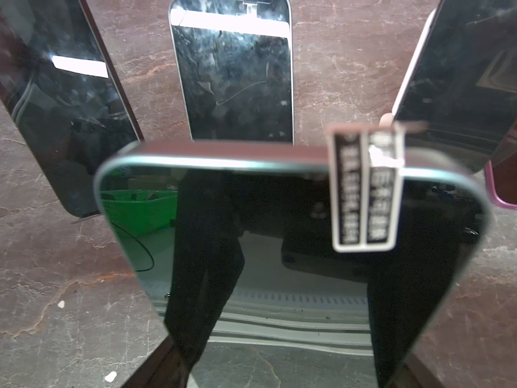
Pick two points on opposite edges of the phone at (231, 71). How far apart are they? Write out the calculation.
True span ≈ 7.1 cm
Endpoints: (178, 71), (292, 71)
Span in the image = 292 − 178 = 114 px
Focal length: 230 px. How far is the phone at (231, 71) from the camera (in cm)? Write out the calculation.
Distance = focal length × true span ÷ span in the image = 230 × 7.1 ÷ 114 = 14.3 cm
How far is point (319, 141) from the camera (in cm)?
25.8
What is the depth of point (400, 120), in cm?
17.7
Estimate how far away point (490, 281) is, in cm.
19.1
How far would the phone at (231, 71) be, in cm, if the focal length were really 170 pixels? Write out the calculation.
Distance = focal length × true span ÷ span in the image = 170 × 7.1 ÷ 114 = 10.6 cm
